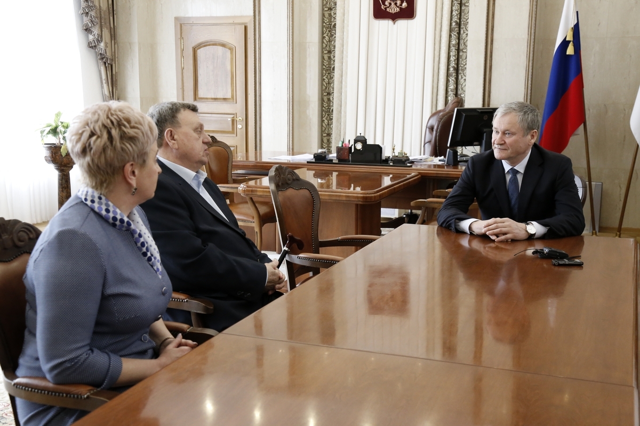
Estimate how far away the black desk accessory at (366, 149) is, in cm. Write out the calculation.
Edge pixels: (350, 154), (382, 154)
Real size ≈ 26.0 cm
Size in the image = 382 - 350 = 32 px
Focal length ≈ 600 px
Depth = focal length · real size / size in the image = 600 · 26.0 / 32 = 487.5 cm
